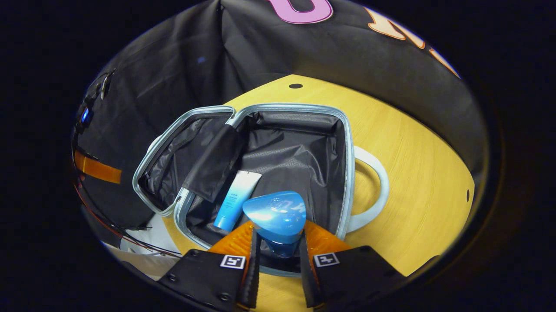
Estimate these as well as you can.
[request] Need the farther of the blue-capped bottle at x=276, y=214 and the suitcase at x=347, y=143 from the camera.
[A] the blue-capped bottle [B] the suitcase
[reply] B
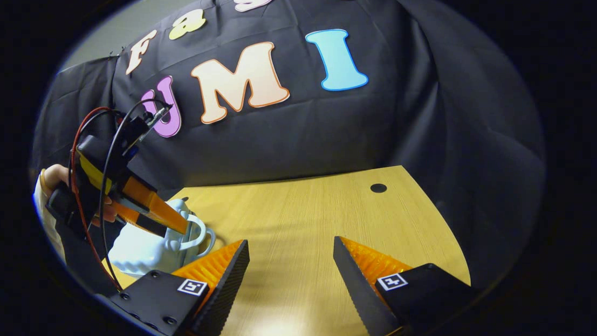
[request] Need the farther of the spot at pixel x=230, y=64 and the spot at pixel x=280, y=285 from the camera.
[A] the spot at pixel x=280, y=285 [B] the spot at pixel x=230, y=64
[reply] B
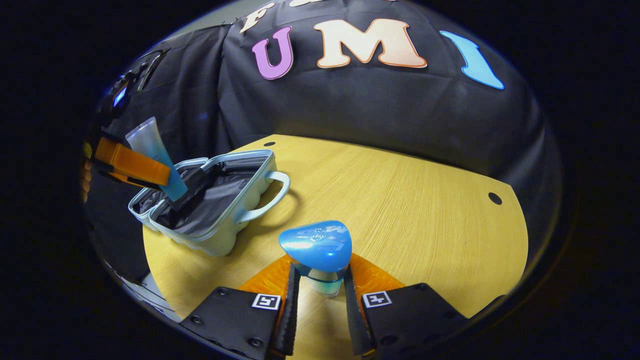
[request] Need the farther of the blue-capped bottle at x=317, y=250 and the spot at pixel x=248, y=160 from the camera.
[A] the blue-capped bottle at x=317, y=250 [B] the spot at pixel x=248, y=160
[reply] B
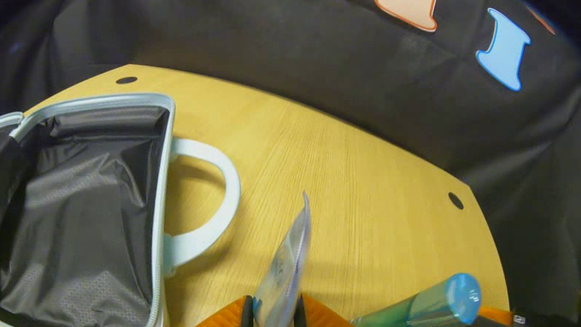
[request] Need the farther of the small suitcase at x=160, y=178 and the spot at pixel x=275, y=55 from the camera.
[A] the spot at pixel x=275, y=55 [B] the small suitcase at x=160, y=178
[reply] A
